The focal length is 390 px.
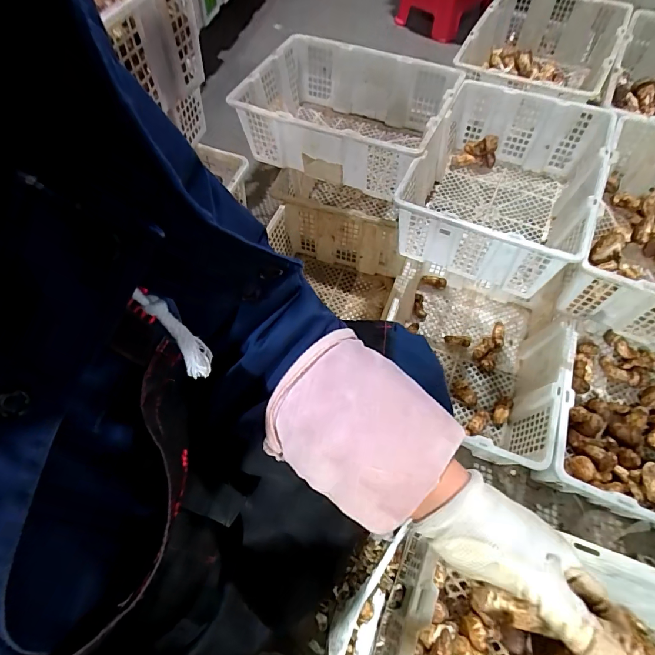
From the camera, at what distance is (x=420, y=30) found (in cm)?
168.3

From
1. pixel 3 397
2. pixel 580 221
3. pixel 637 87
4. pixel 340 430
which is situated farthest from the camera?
pixel 637 87

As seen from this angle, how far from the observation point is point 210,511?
360mm

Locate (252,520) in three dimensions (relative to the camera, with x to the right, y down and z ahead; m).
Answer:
(-0.082, 0.212, 0.427)

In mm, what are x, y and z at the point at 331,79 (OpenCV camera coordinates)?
(12, -701, 1098)

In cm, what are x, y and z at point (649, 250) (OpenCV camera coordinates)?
(70.6, -17.0, 85.3)

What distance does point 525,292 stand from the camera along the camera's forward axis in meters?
0.797

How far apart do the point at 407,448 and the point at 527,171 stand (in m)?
0.997

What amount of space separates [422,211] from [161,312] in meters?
0.660

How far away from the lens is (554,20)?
1169 mm

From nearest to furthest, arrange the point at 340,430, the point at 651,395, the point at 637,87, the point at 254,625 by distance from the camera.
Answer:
the point at 340,430 < the point at 254,625 < the point at 651,395 < the point at 637,87

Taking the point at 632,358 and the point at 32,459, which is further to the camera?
the point at 632,358

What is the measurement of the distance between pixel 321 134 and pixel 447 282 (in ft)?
1.598

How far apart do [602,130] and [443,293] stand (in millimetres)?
492

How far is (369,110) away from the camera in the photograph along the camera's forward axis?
3.586 ft

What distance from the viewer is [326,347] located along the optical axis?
1.036 feet

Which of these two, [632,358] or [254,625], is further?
[632,358]

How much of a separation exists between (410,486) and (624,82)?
141.4 centimetres

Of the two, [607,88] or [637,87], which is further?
[637,87]

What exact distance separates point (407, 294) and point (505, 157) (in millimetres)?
433

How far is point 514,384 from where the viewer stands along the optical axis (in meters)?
0.911

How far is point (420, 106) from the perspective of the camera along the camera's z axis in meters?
1.065

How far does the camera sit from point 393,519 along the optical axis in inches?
10.99
